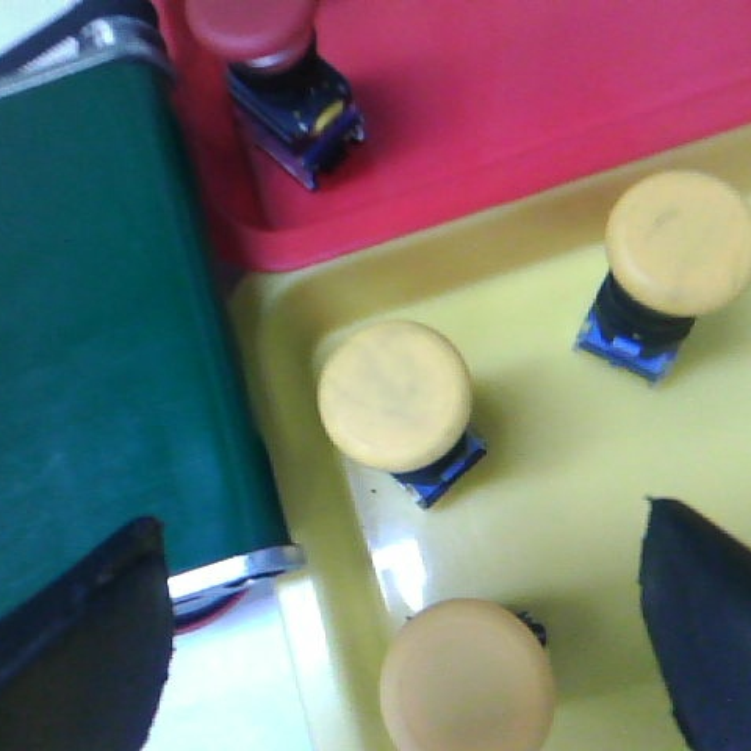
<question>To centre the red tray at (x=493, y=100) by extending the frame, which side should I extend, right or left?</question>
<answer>Right.</answer>
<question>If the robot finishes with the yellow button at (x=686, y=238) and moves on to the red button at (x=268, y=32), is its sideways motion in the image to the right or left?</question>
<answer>Left.</answer>
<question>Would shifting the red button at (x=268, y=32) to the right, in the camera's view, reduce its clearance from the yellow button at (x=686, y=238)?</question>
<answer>Yes.</answer>
